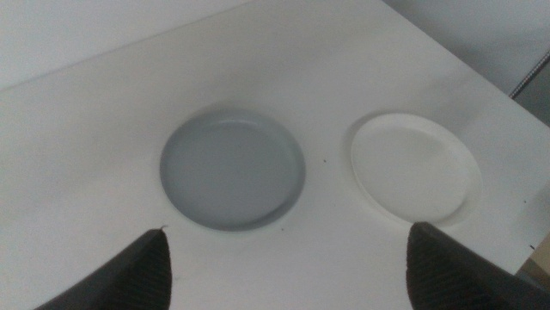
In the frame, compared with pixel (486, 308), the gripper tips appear higher.
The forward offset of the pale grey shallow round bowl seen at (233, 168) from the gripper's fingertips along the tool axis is 391 mm.
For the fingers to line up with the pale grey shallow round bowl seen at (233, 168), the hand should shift 60 mm to the left.
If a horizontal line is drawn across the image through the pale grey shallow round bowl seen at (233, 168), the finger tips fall below it.
